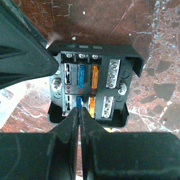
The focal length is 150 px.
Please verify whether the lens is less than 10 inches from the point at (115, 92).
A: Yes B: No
A: Yes
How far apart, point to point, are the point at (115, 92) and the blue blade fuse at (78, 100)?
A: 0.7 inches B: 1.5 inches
B: 1.5 inches
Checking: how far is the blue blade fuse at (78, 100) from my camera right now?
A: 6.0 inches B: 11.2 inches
A: 6.0 inches
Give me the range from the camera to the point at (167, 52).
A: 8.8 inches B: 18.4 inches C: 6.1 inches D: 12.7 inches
C: 6.1 inches
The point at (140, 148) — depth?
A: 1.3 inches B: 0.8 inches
A: 1.3 inches
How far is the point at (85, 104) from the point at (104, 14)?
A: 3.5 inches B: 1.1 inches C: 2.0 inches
A: 3.5 inches
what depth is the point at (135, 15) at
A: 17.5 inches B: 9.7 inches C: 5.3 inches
C: 5.3 inches
